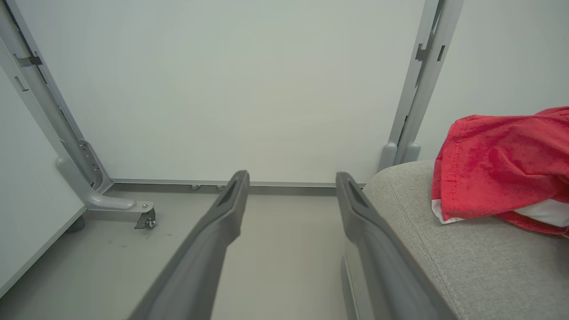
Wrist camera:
### Given the point at 294,210 and the point at 239,309, return the one closer to the camera.
point at 239,309

### Given the point at 470,40 and the point at 465,292, return the one closer to the camera.
point at 465,292

### Given the point at 410,198 and the point at 135,85, return the one closer to the camera.
point at 410,198

